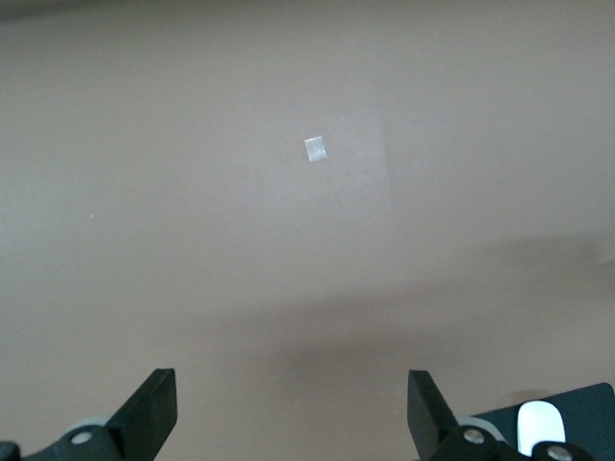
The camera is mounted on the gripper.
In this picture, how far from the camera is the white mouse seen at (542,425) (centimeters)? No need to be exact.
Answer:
Roughly 51 centimeters.
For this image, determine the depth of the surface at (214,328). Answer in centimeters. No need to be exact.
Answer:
About 55 centimeters from the camera.
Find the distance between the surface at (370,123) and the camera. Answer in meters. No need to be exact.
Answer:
It's about 0.52 meters away.
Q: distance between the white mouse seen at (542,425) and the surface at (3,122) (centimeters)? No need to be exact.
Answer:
Straight line: 84 centimeters.
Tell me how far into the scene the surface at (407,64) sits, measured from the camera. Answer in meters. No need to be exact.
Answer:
0.52 meters from the camera.
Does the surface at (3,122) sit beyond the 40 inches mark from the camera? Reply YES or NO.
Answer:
NO.
